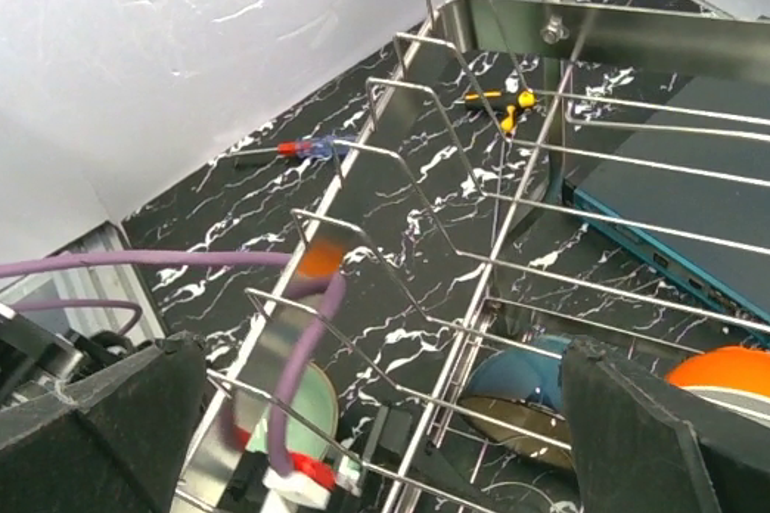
**Still short of the rack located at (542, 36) after the jaws advance 5 inches straight ahead?**
yes

**Relative to the hand, does the rack fall on the left or right?**
right

